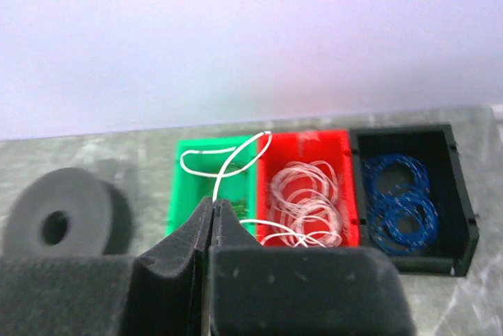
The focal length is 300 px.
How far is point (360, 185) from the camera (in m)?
0.37
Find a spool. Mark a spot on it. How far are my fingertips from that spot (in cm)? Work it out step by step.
Where the fingertips would meet: at (216, 204), depth ≈ 14.9 cm
Spool: at (69, 217), depth ≈ 46.8 cm
Forward = object depth − fingertip depth = 46.8 − 14.9 = 31.9 cm
Right of the fingertips ≈ -24.1 cm
Down from the fingertips ≈ 6.0 cm
Distance = √(forward² + right² + down²) = √(31.9² + (-24.1)² + 6.0²) = 40.4 cm
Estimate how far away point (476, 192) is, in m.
0.41
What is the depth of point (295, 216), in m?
0.45
